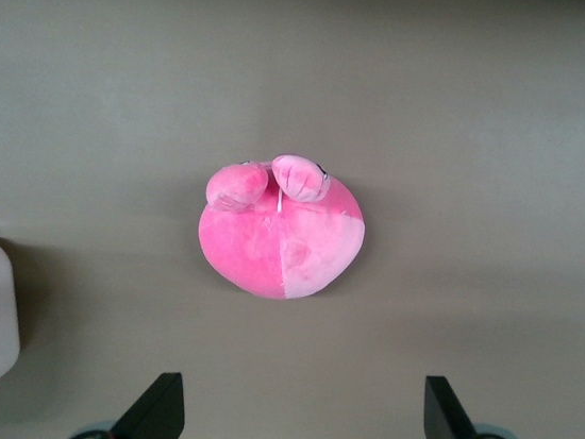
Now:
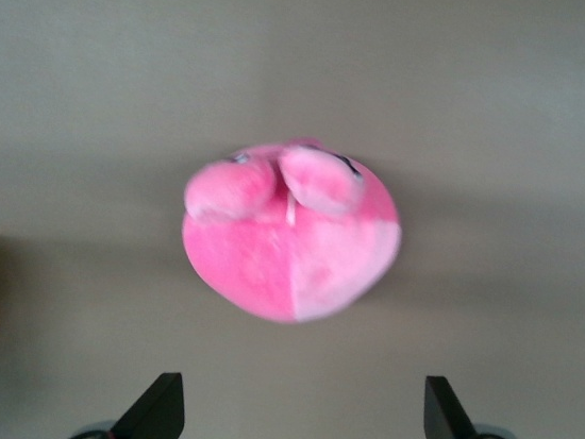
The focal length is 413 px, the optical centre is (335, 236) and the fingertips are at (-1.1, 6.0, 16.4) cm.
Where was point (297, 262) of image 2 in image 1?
[284, 238]
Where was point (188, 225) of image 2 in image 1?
[204, 221]
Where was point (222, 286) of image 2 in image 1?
[228, 265]
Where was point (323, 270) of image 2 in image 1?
[304, 248]
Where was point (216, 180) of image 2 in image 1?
[229, 174]
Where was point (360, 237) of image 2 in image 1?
[330, 224]
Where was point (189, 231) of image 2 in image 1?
[204, 226]
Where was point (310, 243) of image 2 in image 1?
[293, 226]
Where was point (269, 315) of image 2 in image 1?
[264, 291]
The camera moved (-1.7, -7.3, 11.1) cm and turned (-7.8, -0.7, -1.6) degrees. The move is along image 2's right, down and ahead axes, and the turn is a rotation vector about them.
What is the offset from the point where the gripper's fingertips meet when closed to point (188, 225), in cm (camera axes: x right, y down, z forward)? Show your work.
In image 1: (204, 221)
Lens distortion: small
Corrected for the turn = (204, 221) rotated by (7.8, 0.7, 1.6) degrees = (209, 161)
Disparity in y = 161 − 225 = -64 px
Pixels from centre = 161 − 236 = -75 px
Depth = (focal length × move down − pixels from centre × move ahead) / disparity = (413 × (-7.3) − (-75) × 11.1) / (-64) = (-3014.9 − (-832.5)) / (-64) = -2182.4 / (-64) = 34.1 cm
Right of the camera = (x − centre x) × depth / focal length = (188 − 335) × 34.1 / 413 = -12.1 cm
Down from the camera = (y − centre y) × depth / focal length = (225 − 236) × 34.1 / 413 = -0.9 cm
Offset = (right, down, depth) − fingertips = (-12.1, -0.9, 34.1) − (-1.1, 6.0, 16.4) = (-11.0, -6.9, 17.7) cm
Would closing now pinch that exact spot? no
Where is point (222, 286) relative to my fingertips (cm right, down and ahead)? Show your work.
In image 1: (228, 265)
Lens distortion: small
Corrected for the turn = (228, 265) rotated by (7.8, 0.7, 1.6) degrees = (233, 206)
Disparity in y = 206 − 286 = -80 px
Pixels from centre = 206 − 236 = -30 px
Depth = (focal length × move down − pixels from centre × move ahead) / disparity = (413 × (-7.3) − (-30) × 11.1) / (-80) = (-3014.9 − (-333)) / (-80) = -2681.9 / (-80) = 33.5 cm
Right of the camera = (x − centre x) × depth / focal length = (222 − 335) × 33.5 / 413 = -9.2 cm
Down from the camera = (y − centre y) × depth / focal length = (286 − 236) × 33.5 / 413 = 4.1 cm
Offset = (right, down, depth) − fingertips = (-9.2, 4.1, 33.5) − (-1.1, 6.0, 16.4) = (-8.1, -1.9, 17.1) cm
Would closing now pinch that exact spot? no
